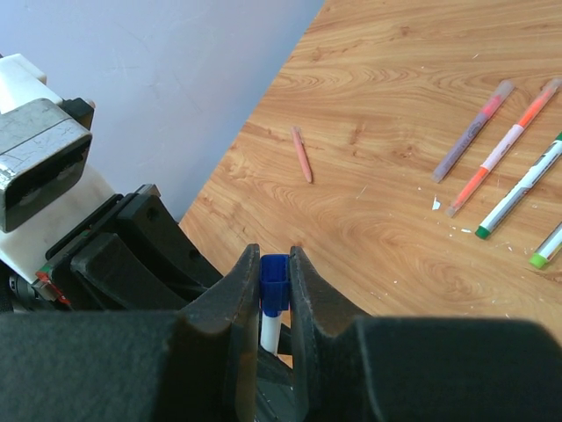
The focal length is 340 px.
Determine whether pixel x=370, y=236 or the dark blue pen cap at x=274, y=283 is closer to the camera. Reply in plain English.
Comparing how far pixel x=370, y=236 and the dark blue pen cap at x=274, y=283 are from the camera, the nearer is the dark blue pen cap at x=274, y=283.
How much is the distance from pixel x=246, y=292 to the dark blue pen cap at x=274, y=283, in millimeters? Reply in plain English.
As the crow flies, pixel x=246, y=292 to the dark blue pen cap at x=274, y=283 is 32 millimeters.
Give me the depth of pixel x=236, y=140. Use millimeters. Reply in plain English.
Pixel x=236, y=140 sits 710 millimeters from the camera.
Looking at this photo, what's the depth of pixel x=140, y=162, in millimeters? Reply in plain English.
Along the camera's viewing axis, pixel x=140, y=162 is 692 millimeters out.
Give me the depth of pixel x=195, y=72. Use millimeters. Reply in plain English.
Pixel x=195, y=72 appears at a camera distance of 694 millimeters.
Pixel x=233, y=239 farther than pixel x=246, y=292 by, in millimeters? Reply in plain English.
Compared with pixel x=246, y=292, pixel x=233, y=239 is farther from the lens by 458 millimeters.
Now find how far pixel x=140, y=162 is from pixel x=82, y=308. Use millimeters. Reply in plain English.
In the real scene, pixel x=82, y=308 and pixel x=140, y=162 are separated by 587 millimeters, point to point.
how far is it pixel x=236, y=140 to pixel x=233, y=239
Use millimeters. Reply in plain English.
The segment joining pixel x=236, y=140 and pixel x=233, y=239 has a length of 249 millimeters.
